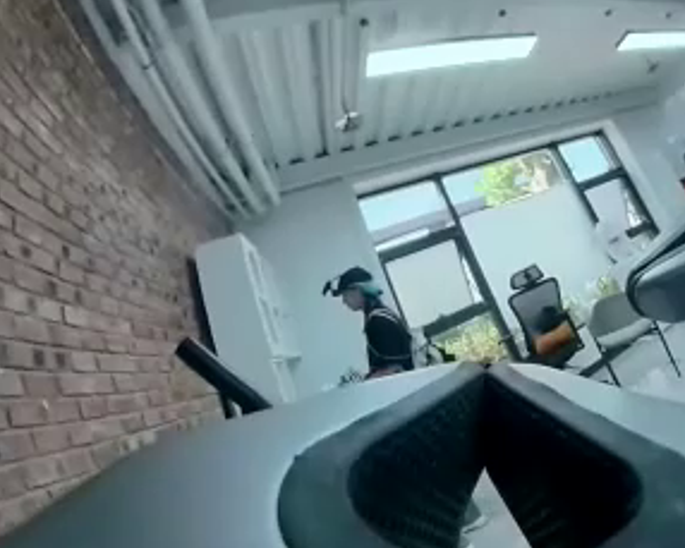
Can you see the lamp? Reply YES or NO. Answer: YES.
What's the distance from my viewpoint to point 461,230? A rough figure will do. Spell it out. Answer: Three hundred sixty-eight centimetres.
